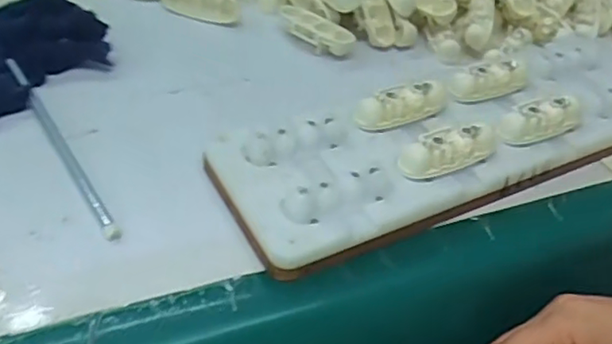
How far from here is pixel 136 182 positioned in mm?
343

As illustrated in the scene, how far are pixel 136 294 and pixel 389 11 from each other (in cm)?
28.8

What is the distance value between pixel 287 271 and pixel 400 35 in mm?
246

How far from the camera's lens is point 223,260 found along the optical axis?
1.017 feet

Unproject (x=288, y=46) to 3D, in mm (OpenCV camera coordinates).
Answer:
(-13, -94, 456)

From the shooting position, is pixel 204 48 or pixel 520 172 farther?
pixel 204 48

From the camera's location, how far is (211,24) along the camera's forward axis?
473mm

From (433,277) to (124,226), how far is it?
6.50 inches

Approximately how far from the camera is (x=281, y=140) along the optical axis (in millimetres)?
342

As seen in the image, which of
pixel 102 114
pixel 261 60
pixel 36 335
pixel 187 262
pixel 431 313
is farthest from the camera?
pixel 261 60

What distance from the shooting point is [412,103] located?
0.37 m

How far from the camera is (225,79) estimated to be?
1.399 feet

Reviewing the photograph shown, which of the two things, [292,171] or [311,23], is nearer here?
[292,171]

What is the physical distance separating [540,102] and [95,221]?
0.27 m

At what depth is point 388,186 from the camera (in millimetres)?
332

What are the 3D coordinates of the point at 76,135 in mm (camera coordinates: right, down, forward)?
(-136, -22, 362)

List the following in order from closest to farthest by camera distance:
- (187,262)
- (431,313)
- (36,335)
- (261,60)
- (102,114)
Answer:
(36,335) → (187,262) → (431,313) → (102,114) → (261,60)

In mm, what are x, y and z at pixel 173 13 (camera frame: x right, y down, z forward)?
(-105, -127, 484)

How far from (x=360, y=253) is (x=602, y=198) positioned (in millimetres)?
164

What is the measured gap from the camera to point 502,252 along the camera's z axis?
344 millimetres

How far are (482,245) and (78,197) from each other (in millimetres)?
218

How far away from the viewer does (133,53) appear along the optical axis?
433 mm

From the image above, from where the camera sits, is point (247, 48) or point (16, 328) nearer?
point (16, 328)
